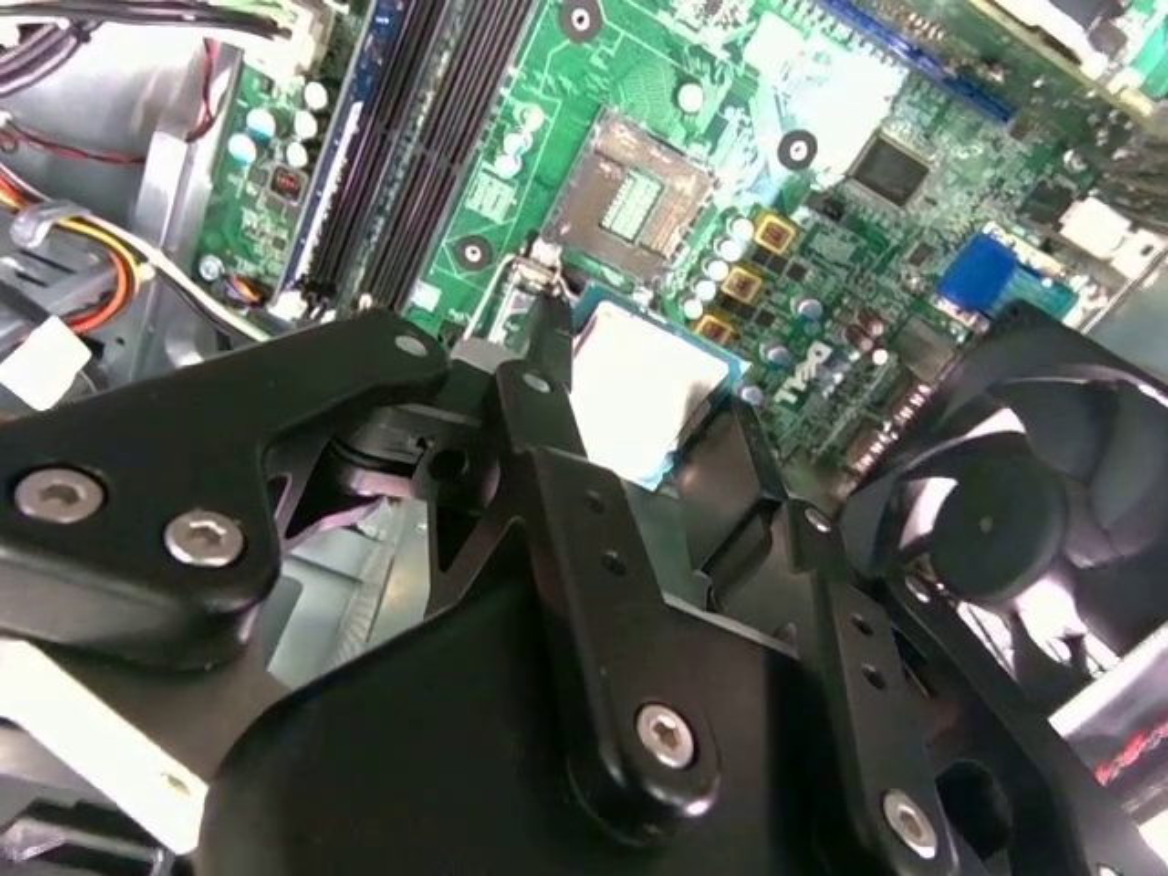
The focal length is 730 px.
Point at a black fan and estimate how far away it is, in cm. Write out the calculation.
Location: (1055, 506)
Opposite edges: (973, 605), (1140, 374)
Size in the image = √((1140 - 973)² + (605 - 374)²) = 285 px
Real size ≈ 6.2 cm
Depth = focal length × real size / size in the image = 730 × 6.2 / 285 = 15.9 cm
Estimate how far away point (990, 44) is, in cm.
15.7
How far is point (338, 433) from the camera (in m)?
0.10
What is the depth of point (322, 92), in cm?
19.9
